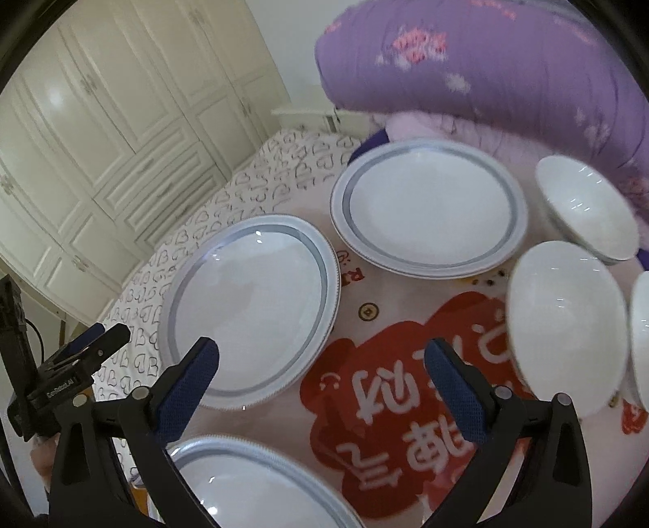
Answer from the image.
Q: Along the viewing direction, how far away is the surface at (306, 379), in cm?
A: The depth is 17 cm.
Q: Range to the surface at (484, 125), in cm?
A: Close to 39 cm.
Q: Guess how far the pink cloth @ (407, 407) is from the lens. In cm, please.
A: I'd say 14 cm.
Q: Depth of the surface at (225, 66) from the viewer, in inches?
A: It's about 42 in away.
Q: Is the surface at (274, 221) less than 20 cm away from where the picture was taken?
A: nope
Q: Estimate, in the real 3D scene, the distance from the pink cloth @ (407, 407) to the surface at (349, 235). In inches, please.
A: roughly 5 in
